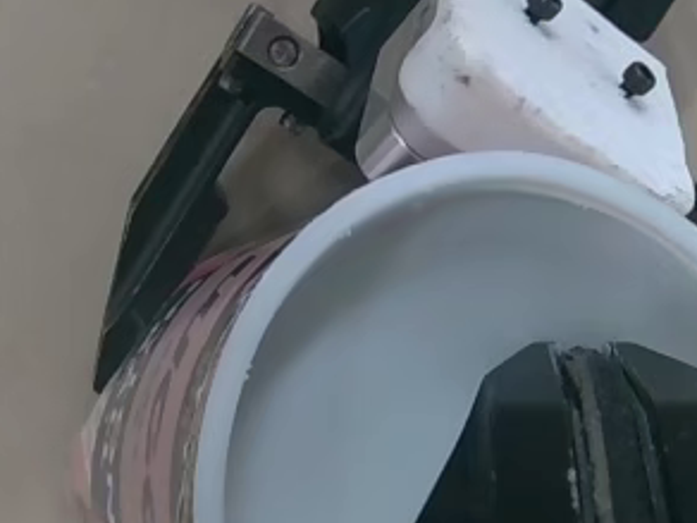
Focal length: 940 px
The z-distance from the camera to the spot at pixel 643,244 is 10 cm.
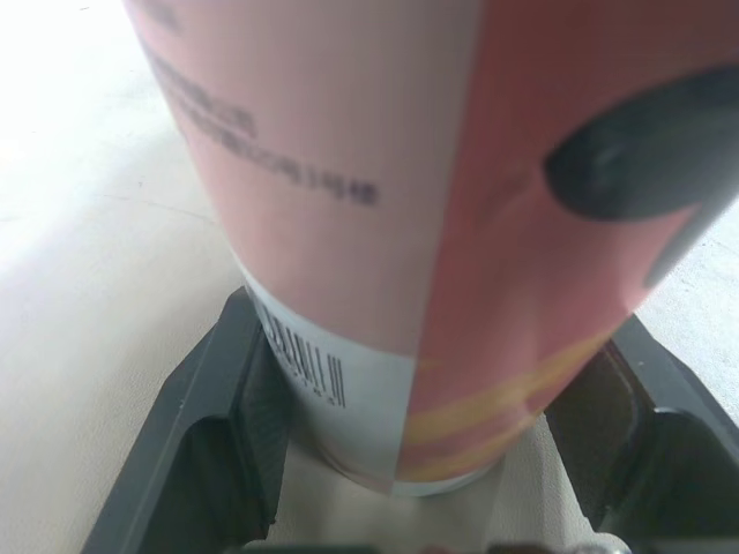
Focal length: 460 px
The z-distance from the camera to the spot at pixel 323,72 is 3 cm.
